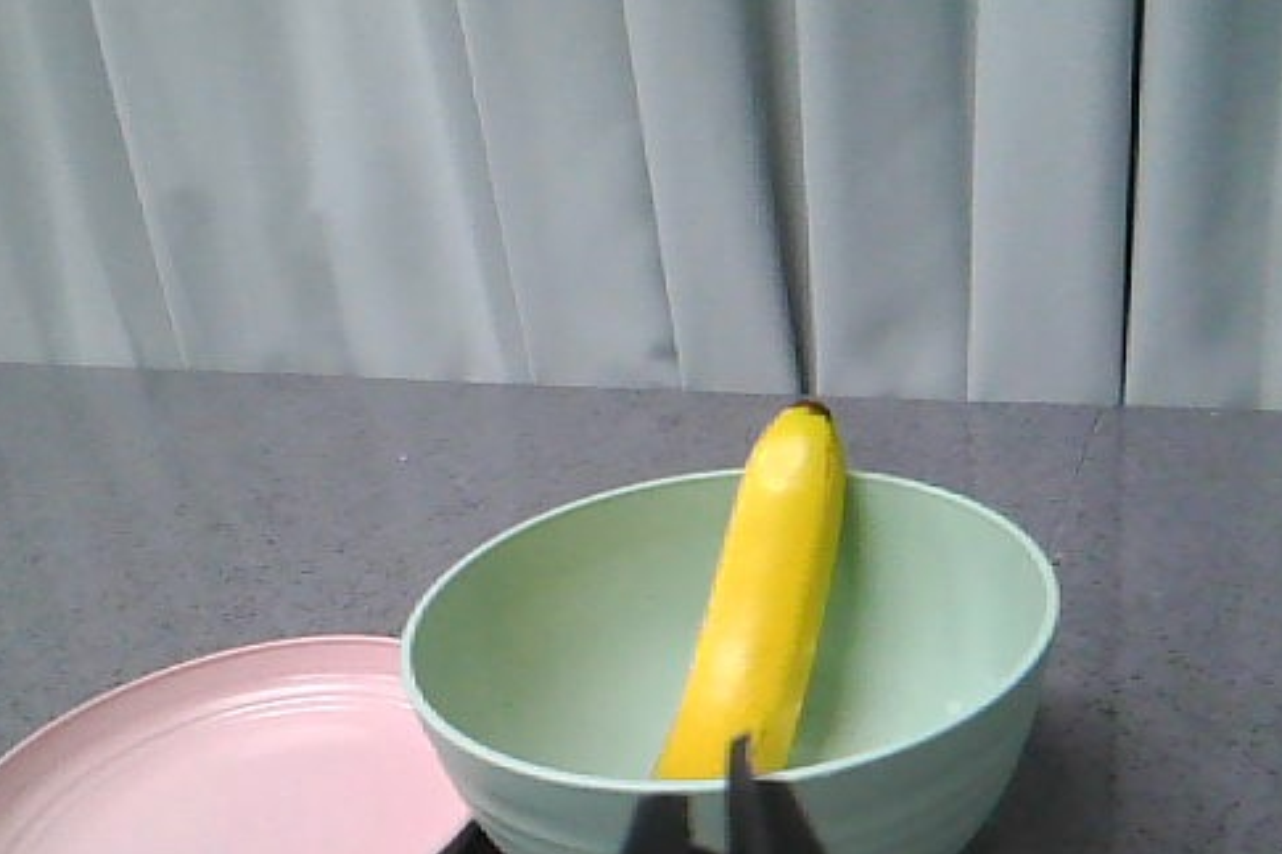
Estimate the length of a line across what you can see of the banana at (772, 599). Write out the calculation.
Physical size ≈ 3.8 cm
Edges: (715, 582), (822, 614)
Size in pixels = √((822 - 715)² + (614 - 582)²) = 112 px
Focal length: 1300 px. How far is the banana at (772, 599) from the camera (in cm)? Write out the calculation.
Distance = focal length × physical size / size in pixels = 1300 × 3.8 / 112 = 44.1 cm
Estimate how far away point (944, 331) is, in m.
0.810
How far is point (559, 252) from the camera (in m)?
0.874
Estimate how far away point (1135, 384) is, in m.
0.772
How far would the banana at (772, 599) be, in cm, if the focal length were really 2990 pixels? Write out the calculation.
Distance = focal length × physical size / size in pixels = 2990 × 3.8 / 112 = 101.4 cm
